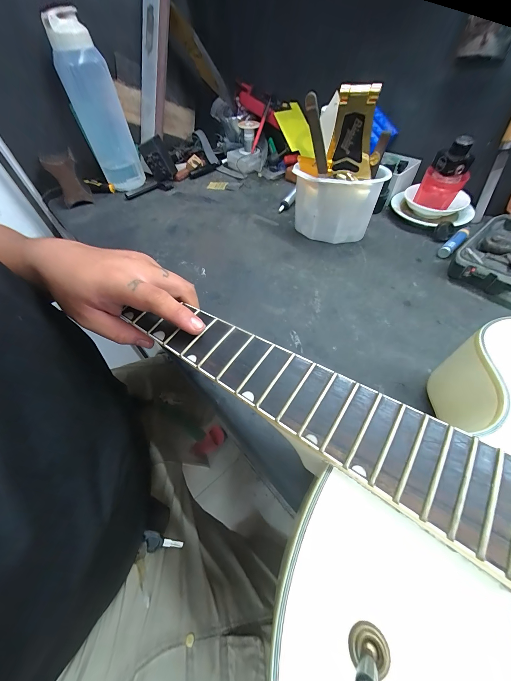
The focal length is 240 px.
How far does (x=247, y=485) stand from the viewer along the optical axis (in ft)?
2.84

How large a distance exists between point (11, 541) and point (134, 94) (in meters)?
0.84

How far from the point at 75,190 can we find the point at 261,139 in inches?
18.45

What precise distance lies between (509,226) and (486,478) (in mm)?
494

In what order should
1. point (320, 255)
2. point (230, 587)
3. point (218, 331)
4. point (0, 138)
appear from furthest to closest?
1. point (0, 138)
2. point (320, 255)
3. point (230, 587)
4. point (218, 331)

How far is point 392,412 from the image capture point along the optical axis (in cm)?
15.2

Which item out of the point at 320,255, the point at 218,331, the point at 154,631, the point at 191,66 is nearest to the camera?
the point at 218,331

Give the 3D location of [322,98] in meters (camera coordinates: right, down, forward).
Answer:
(0.130, -0.467, 0.472)

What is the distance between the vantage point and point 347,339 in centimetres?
31.1

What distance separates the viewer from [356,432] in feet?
0.48

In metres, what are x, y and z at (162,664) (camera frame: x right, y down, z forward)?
(-0.099, 0.345, 0.254)

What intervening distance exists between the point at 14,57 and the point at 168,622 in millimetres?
933

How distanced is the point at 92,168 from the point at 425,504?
82.6 cm

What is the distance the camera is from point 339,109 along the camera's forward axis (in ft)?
1.03

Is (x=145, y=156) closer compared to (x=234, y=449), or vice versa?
(x=145, y=156)

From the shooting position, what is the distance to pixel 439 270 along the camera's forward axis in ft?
1.25

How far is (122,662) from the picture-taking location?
250mm

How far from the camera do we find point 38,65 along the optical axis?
46.4 centimetres

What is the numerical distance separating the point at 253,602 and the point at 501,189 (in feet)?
2.34

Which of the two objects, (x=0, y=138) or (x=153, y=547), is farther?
(x=0, y=138)

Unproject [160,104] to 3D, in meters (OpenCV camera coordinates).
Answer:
(-0.225, -0.561, 0.578)

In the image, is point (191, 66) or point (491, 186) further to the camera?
point (191, 66)

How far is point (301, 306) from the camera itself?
0.34 meters
